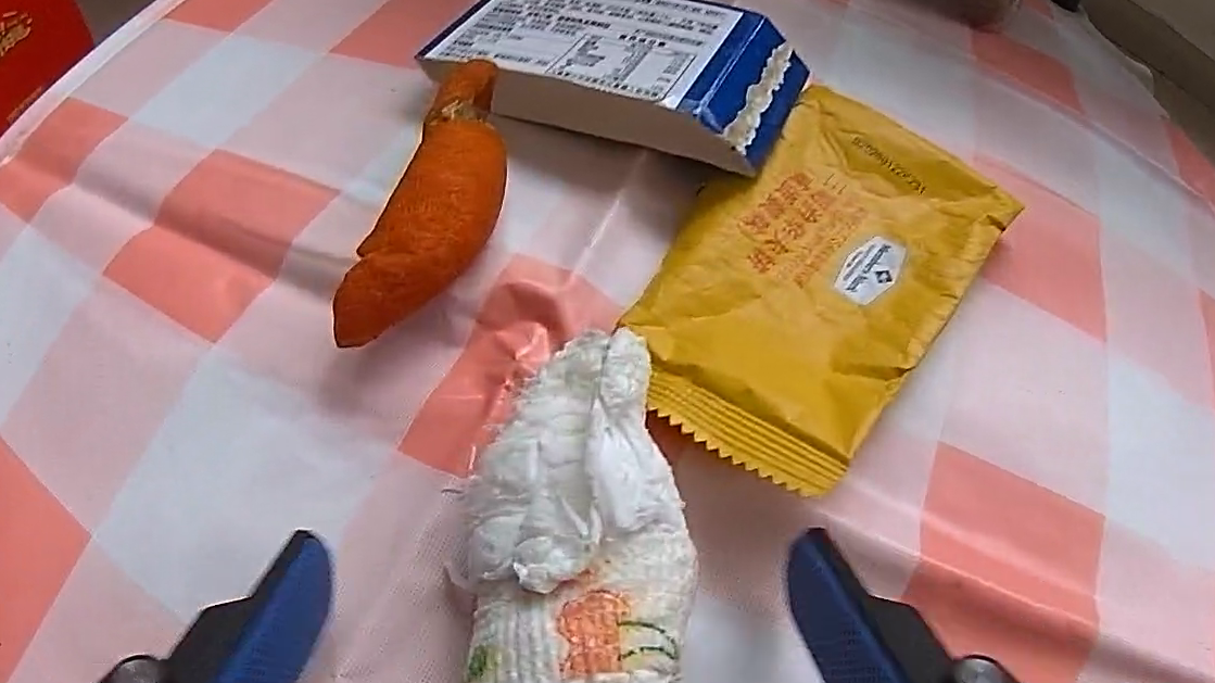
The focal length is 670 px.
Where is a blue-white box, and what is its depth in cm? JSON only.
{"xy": [618, 68], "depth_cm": 16.5}
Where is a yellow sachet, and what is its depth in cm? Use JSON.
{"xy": [824, 275], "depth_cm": 15.3}
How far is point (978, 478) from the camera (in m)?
0.134
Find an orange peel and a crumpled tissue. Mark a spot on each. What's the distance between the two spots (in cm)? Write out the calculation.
Orange peel: pixel (433, 220), depth ≈ 14.1 cm
Crumpled tissue: pixel (574, 614), depth ≈ 9.8 cm
Offset across the image ≈ 7.6 cm
Depth offset = 14.1 − 9.8 = 4.3 cm
Distance = √(offset across the image² + depth offset²) = √(7.6² + 4.3²) = 8.7 cm
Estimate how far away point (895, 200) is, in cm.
16.3
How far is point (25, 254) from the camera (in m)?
0.170
